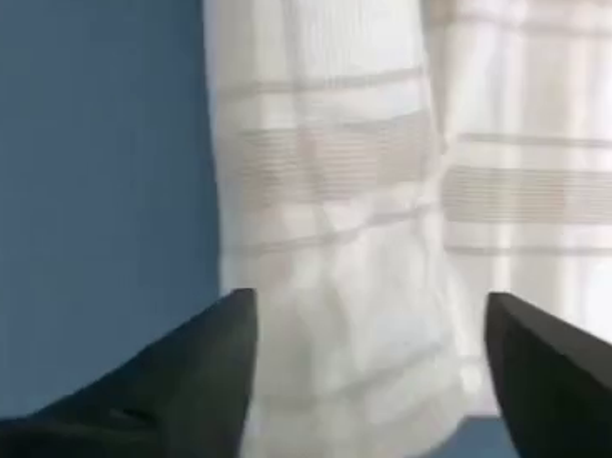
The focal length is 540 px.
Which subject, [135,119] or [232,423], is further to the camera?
[135,119]

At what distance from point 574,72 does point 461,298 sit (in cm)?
9.1

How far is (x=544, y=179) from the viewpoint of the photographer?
193 mm

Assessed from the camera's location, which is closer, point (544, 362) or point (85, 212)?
point (544, 362)

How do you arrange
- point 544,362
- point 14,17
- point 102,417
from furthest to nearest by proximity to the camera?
point 14,17 → point 544,362 → point 102,417

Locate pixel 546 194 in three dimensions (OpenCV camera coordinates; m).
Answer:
(0.087, -0.013, 0.193)

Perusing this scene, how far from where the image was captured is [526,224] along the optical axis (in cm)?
19.4

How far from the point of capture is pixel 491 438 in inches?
7.90

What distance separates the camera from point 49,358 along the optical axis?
0.584 feet

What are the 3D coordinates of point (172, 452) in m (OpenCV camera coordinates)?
(-0.015, 0.025, 0.062)

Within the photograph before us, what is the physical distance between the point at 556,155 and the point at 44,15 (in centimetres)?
17.6

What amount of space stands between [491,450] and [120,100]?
0.179 m

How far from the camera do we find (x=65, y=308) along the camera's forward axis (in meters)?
0.177

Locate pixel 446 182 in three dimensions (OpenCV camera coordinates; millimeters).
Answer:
(49, -16, 187)

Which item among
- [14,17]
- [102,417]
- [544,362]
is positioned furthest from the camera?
[14,17]

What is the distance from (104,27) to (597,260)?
0.190m

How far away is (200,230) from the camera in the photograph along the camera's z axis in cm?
17.9

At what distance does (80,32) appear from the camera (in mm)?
167

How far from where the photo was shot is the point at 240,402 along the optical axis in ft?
0.295

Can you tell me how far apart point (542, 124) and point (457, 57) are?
40 millimetres

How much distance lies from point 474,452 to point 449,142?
4.52 inches

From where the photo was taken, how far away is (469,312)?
19.4 centimetres

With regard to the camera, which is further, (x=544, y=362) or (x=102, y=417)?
(x=544, y=362)
